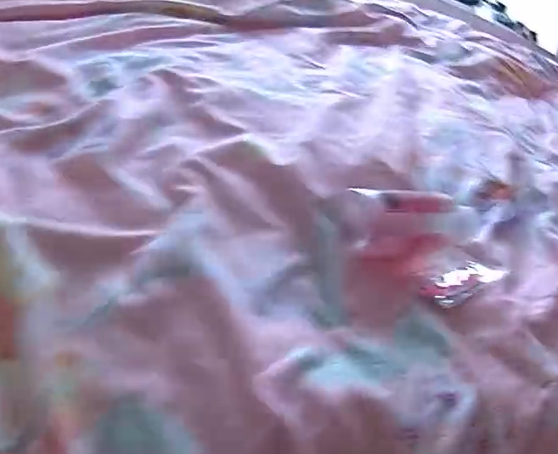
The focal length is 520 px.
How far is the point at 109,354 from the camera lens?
0.231 metres

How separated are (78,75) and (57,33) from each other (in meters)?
0.134

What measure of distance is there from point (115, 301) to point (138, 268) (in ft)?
0.084

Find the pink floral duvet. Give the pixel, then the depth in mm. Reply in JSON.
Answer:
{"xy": [36, 162], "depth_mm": 323}

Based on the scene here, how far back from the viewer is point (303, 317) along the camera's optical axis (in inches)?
11.58

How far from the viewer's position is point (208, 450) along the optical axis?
21.7cm

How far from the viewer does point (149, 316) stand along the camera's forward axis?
25.3cm

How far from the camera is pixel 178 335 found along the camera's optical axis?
24.9 centimetres

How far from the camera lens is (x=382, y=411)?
9.81 inches

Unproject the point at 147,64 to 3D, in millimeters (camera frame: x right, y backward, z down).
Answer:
(-125, -495, -166)

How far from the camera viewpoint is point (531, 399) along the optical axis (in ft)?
0.917

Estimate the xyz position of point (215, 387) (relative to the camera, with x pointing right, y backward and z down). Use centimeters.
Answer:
(-2.9, -23.4, 7.4)

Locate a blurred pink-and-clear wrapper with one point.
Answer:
(431,252)

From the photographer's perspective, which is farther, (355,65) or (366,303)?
(355,65)

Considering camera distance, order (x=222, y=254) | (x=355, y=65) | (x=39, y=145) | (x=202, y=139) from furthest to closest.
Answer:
(x=355, y=65), (x=202, y=139), (x=39, y=145), (x=222, y=254)

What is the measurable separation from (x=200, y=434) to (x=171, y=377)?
0.100 feet

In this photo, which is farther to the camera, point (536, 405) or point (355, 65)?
point (355, 65)

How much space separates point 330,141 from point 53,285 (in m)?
0.255

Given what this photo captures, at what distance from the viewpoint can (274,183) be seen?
1.202 feet
